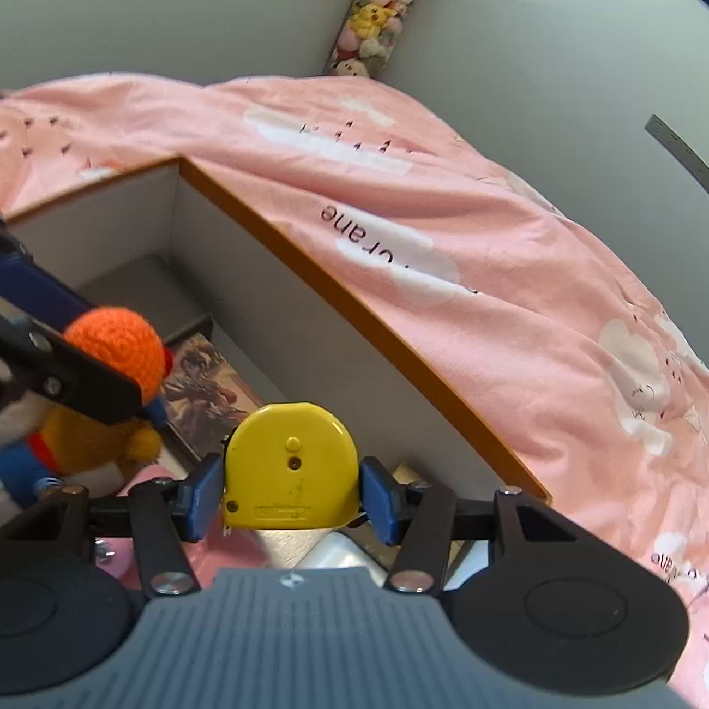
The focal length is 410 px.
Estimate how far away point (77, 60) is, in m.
0.925
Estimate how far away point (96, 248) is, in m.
0.240
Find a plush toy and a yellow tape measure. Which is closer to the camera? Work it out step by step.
Plush toy: pixel (74, 449), depth ~ 17.3 cm
Yellow tape measure: pixel (292, 456), depth ~ 14.1 cm
Compare the depths: 14.1 < 17.3
Closer: yellow tape measure
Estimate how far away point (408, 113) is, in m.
0.758
